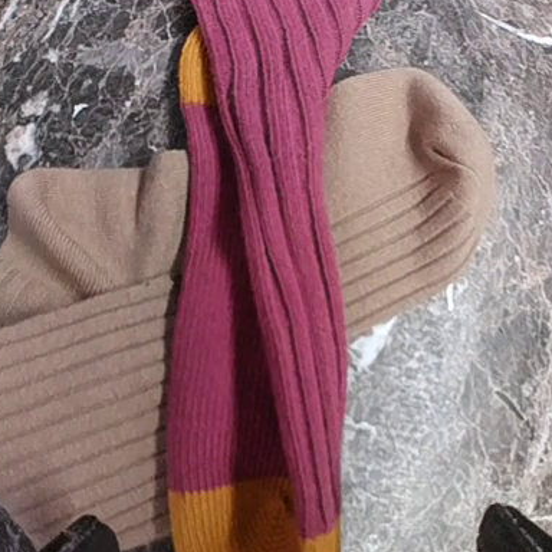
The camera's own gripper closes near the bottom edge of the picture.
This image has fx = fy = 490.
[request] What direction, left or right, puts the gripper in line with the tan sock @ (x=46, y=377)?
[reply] left
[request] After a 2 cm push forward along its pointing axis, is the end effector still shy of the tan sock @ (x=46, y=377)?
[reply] yes
